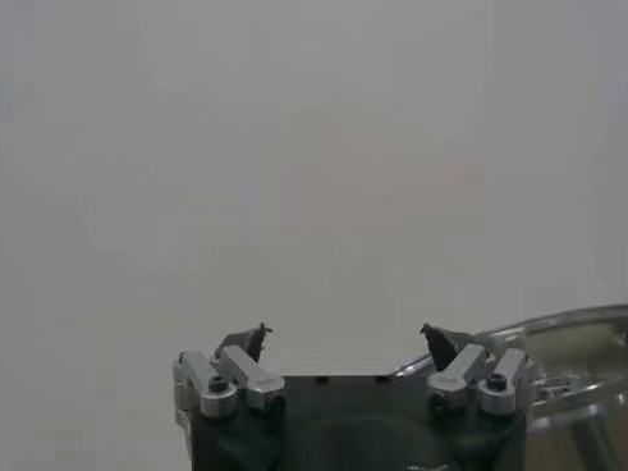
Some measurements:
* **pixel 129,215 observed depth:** 0.647 m.
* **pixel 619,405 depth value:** 0.251 m.
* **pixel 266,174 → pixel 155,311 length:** 0.274 m.
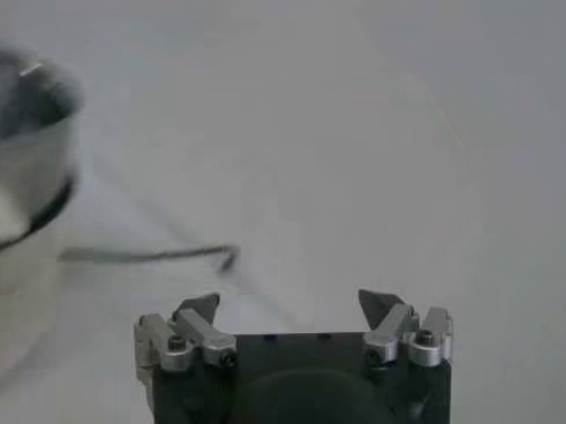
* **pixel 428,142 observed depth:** 0.366 m.
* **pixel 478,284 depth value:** 0.375 m.
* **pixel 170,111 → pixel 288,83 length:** 0.169 m.
